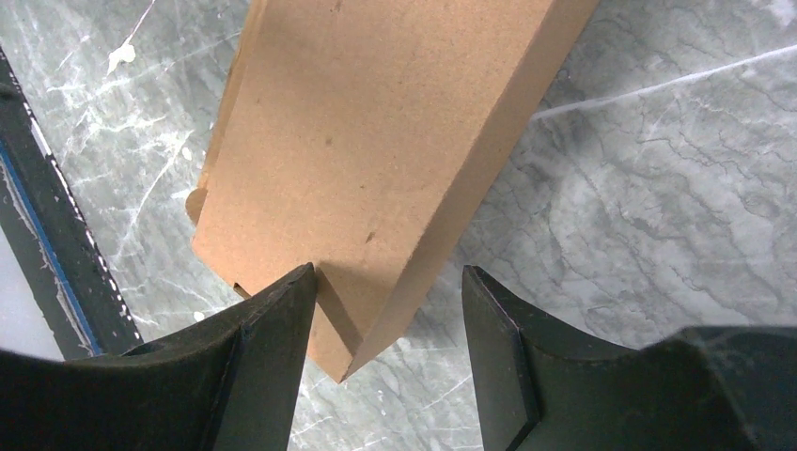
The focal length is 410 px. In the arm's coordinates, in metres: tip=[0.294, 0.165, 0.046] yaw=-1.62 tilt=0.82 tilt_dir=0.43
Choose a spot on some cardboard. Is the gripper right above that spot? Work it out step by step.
Cardboard: at (385, 91)
Where the gripper would land: (390, 274)
Error right in the image ~ 0.005 m
Error up in the image ~ 0.062 m
Image right, in the arm's axes = (cos(yaw), sin(yaw)) = (cos(-1.62), sin(-1.62)) = (-0.049, -0.999)
Image up, in the arm's axes = (-sin(yaw), cos(yaw)) = (0.999, -0.049)
Move = error right * image right + error up * image up = 0.005 * (-0.049, -0.999) + 0.062 * (0.999, -0.049) = (0.062, -0.008) m
Target = tip + move = (0.294, 0.165) + (0.062, -0.008) = (0.356, 0.157) m
Length of the move = sqrt(0.062**2 + (-0.008)**2) = 0.063 m
Lined up (within 0.02 m)? 0.063 >= 0.02, so no
